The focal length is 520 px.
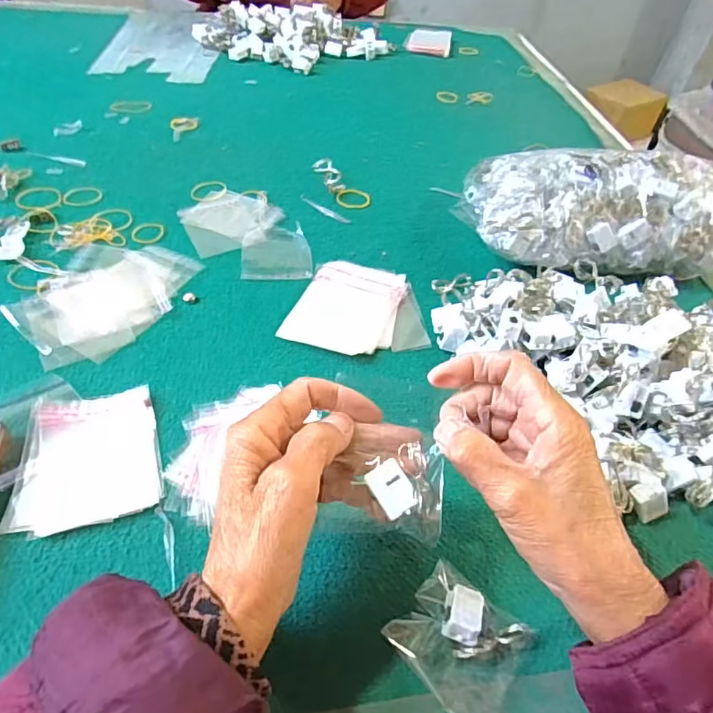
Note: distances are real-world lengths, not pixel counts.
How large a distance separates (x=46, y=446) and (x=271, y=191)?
35.6cm

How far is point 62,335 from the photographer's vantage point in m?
0.41

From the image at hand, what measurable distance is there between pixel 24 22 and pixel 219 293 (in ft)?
2.58

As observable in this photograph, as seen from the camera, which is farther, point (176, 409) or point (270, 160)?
point (270, 160)

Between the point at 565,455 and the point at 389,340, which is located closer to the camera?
the point at 565,455

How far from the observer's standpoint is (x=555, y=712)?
271 mm

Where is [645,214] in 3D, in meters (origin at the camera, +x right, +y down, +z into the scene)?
(0.266, -0.131, 0.478)

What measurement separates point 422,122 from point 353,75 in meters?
0.17

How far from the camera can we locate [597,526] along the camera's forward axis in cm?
22.9

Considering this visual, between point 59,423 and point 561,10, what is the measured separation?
6.722ft

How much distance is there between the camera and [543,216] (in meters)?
0.48

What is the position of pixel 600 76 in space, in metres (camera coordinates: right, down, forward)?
(0.904, -1.040, 1.929)

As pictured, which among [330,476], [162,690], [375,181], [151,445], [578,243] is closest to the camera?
[162,690]

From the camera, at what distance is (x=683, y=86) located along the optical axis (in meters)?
1.85

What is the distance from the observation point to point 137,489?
0.34 meters

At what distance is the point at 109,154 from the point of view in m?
0.61

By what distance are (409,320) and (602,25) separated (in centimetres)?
189.6

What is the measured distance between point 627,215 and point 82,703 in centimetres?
52.1

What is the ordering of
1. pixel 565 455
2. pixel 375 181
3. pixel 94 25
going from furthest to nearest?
pixel 94 25
pixel 375 181
pixel 565 455

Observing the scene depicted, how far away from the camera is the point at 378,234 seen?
54.4 centimetres

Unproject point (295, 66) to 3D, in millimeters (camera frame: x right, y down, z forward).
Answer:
(-97, -457, 820)

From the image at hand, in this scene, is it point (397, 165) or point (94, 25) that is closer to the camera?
point (397, 165)

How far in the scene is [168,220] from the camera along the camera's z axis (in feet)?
1.76
